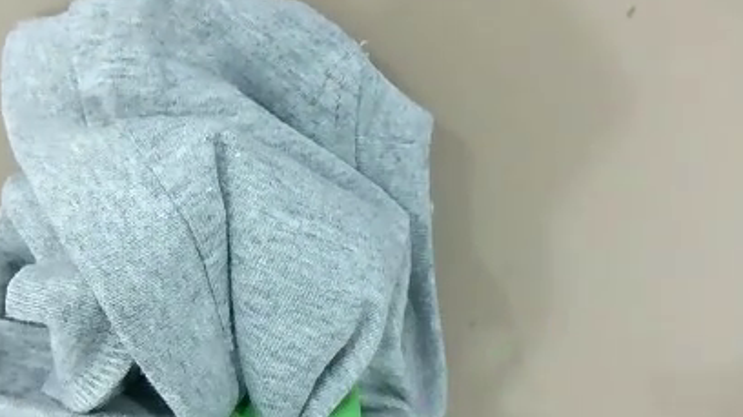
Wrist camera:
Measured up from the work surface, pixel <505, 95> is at 0 cm.
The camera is 17 cm above the work surface.
